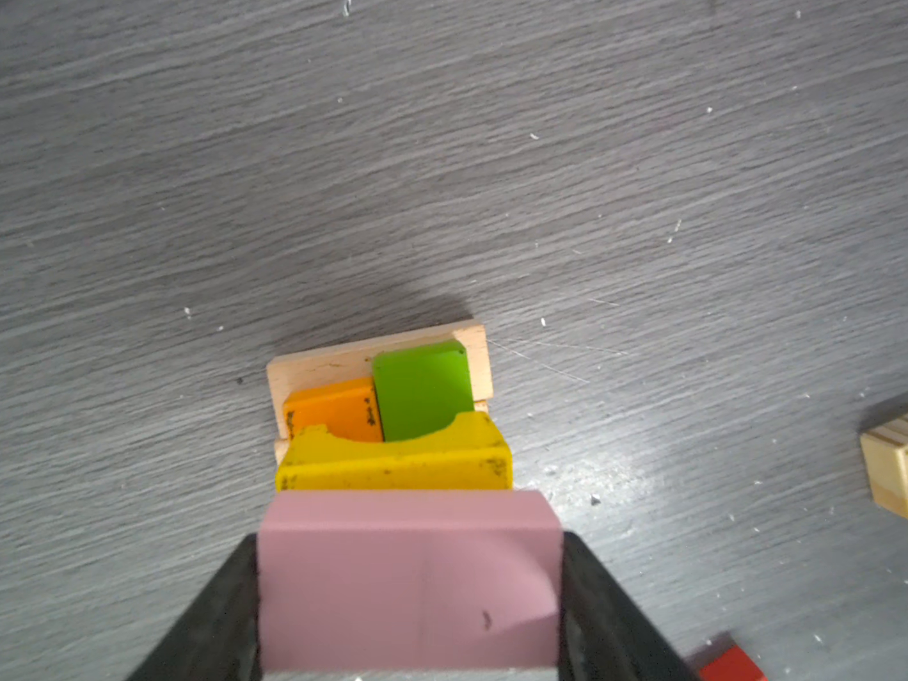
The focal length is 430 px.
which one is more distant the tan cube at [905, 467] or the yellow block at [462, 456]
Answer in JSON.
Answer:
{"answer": "tan cube"}
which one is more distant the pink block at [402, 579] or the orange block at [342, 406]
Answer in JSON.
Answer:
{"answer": "orange block"}
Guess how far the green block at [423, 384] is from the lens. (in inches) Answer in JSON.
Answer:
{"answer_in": 5.2}
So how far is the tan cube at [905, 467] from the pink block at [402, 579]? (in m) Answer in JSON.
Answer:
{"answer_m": 0.207}
